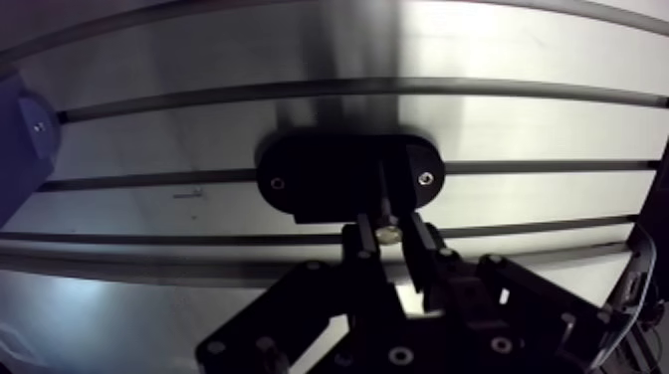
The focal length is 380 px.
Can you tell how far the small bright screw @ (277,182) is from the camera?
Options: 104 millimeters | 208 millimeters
208 millimeters
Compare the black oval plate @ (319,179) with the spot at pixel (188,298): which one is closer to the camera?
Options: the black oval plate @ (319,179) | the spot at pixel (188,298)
the black oval plate @ (319,179)
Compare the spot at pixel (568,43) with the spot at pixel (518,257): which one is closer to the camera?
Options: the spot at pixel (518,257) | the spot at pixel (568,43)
the spot at pixel (568,43)
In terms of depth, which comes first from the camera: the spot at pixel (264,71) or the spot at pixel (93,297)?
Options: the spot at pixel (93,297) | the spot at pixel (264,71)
the spot at pixel (264,71)
